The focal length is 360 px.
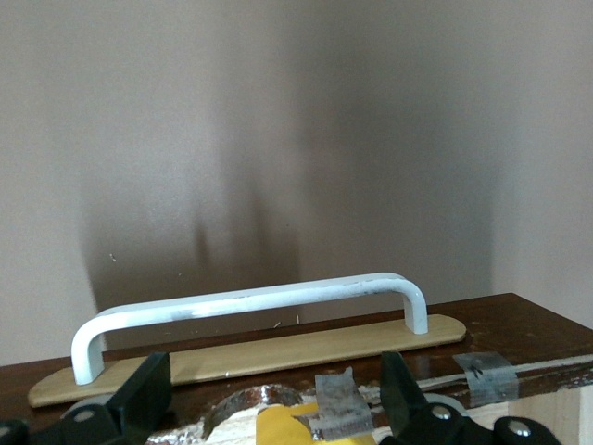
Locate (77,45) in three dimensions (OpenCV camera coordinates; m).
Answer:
(-0.167, -0.136, 0.268)

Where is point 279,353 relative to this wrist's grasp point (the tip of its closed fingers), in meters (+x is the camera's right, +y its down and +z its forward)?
(0.001, -0.003, 0.002)

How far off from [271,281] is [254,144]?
11.9cm

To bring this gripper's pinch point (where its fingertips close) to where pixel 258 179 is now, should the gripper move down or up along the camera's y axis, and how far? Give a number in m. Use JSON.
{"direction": "up", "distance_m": 0.102}

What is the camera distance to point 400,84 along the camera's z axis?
0.299 meters

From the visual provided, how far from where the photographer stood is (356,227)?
12.48 inches

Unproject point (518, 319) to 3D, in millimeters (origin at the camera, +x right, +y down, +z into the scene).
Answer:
(119, 50, 193)

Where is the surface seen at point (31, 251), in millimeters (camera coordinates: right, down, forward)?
(-219, 21, 292)

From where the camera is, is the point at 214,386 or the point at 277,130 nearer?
the point at 214,386

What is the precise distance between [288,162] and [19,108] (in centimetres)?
20.9

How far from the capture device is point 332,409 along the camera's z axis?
143mm

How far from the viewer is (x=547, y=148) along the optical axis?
323mm

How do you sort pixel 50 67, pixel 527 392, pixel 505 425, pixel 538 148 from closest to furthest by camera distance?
1. pixel 505 425
2. pixel 527 392
3. pixel 50 67
4. pixel 538 148

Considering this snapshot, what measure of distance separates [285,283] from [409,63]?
0.701 feet

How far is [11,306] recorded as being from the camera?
11.71 inches

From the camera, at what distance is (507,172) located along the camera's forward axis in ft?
1.059

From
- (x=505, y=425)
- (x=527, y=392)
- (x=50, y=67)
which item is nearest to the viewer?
(x=505, y=425)

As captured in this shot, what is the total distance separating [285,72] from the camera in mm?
287

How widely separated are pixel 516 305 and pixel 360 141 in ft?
0.557

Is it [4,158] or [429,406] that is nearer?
[429,406]

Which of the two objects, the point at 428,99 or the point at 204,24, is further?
the point at 428,99

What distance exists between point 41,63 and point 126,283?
18.1 centimetres

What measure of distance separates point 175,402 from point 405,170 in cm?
25.0

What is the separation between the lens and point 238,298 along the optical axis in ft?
0.554

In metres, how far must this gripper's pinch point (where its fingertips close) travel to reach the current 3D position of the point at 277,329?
0.030

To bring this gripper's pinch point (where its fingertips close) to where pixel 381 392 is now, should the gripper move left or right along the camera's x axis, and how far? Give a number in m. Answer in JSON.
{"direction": "right", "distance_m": 0.044}

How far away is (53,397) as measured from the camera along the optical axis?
154mm
